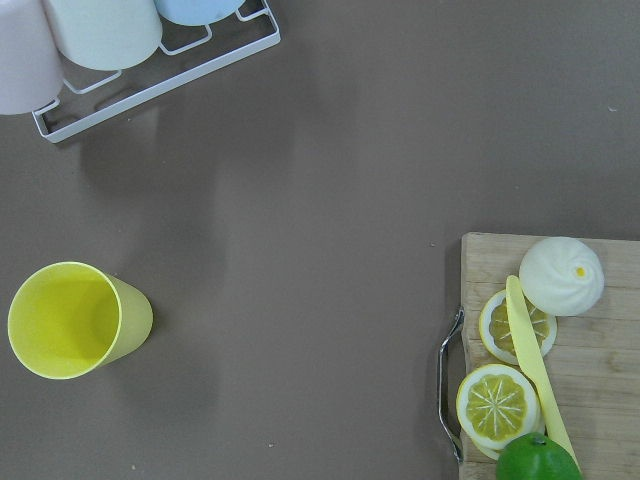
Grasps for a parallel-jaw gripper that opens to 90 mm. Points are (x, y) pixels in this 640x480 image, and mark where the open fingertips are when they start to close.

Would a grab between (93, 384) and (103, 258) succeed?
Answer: Yes

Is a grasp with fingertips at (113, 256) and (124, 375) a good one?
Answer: Yes

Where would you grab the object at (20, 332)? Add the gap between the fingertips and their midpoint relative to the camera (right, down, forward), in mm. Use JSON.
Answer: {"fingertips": [[79, 385], [92, 257]], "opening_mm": 90, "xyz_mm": [-166, 55, 330]}

